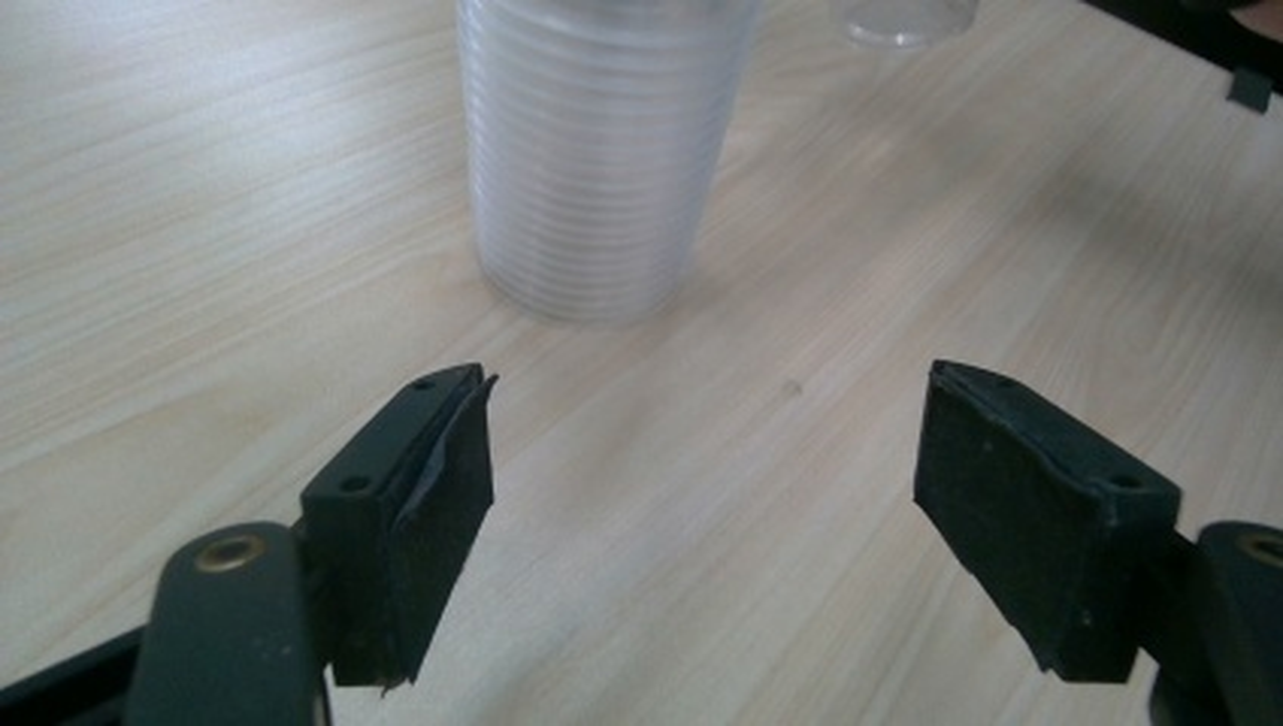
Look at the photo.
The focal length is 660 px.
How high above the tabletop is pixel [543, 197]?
about 4.7 centimeters
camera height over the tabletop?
about 16.0 centimeters
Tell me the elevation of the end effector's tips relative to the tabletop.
about 6.6 centimeters
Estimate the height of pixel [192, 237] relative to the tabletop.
about 0.0 centimeters
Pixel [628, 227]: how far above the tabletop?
about 3.9 centimeters
